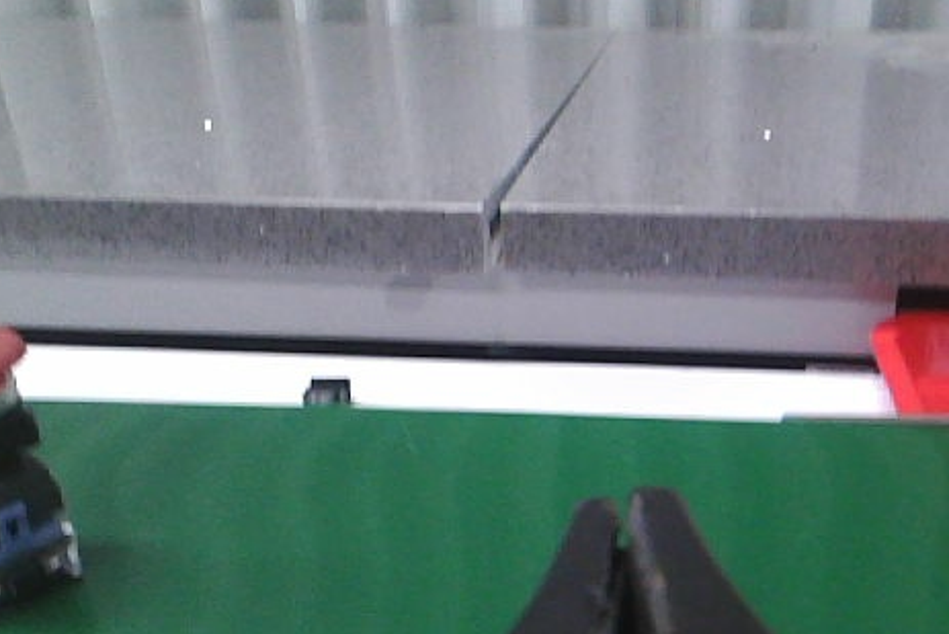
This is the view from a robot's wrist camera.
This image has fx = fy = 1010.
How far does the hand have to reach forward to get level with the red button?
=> 15.7 centimeters
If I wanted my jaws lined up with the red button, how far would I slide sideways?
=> Left by 17.2 centimeters
